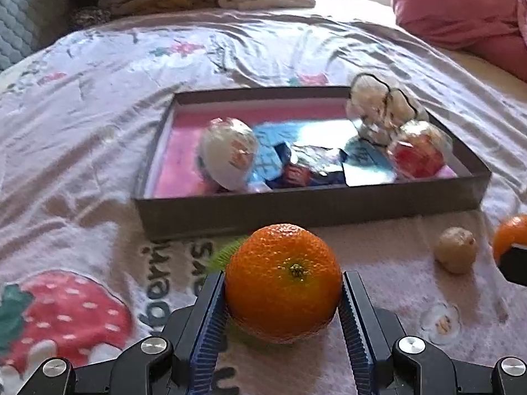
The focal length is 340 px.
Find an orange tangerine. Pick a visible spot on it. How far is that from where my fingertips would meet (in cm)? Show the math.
Where the fingertips would meet: at (286, 281), depth ≈ 13.1 cm
Orange tangerine: at (284, 283), depth ≈ 10.0 cm
Ahead = object depth - fingertip depth = 10.0 - 13.1 = -3.1 cm
Right of the fingertips ≈ 0.0 cm
Down from the fingertips ≈ -0.7 cm
Distance = sqrt(ahead^2 + right^2 + down^2) = sqrt((-3.1)^2 + 0.0^2 + (-0.7)^2) = 3.2 cm
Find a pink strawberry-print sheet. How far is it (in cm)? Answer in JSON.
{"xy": [42, 200], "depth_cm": 26.5}
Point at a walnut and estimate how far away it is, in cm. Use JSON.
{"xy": [457, 250], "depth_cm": 21.4}
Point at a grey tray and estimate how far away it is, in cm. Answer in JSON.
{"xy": [309, 212], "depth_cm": 25.3}
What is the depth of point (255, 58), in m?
0.600
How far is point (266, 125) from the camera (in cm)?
39.4
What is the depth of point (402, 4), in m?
0.886
